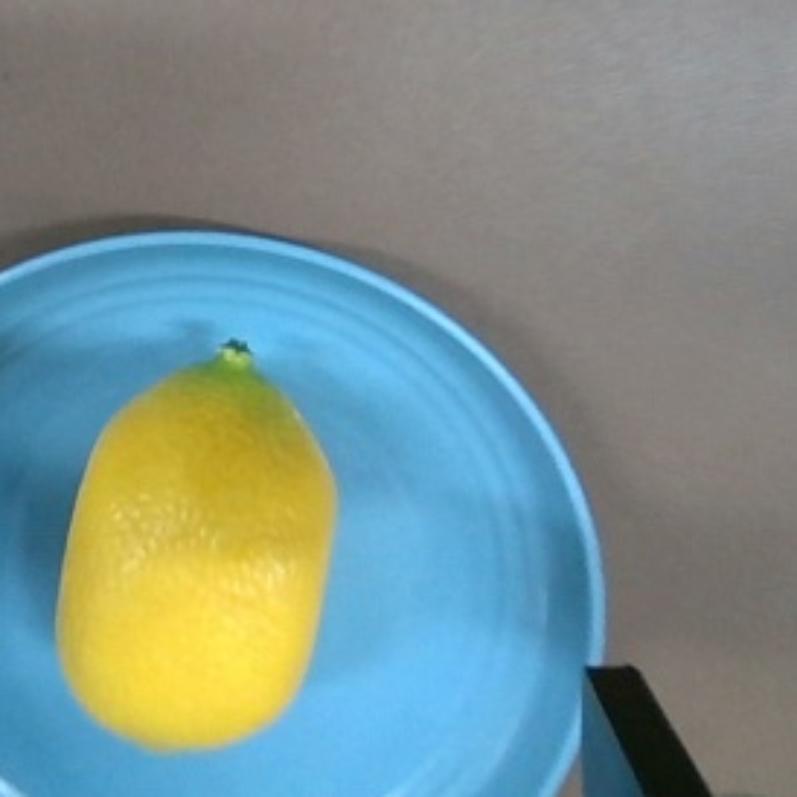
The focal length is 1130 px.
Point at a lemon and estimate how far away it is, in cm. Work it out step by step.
Pixel: (199, 548)
Opposite edges: (165, 752), (233, 344)
Apparent size = √((233 - 165)² + (752 - 344)²) = 414 px
Actual size ≈ 8.8 cm
Depth = focal length · actual size / apparent size = 1130 · 8.8 / 414 = 24.0 cm
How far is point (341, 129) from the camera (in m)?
0.273
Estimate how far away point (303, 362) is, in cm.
27.3
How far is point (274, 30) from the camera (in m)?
0.268
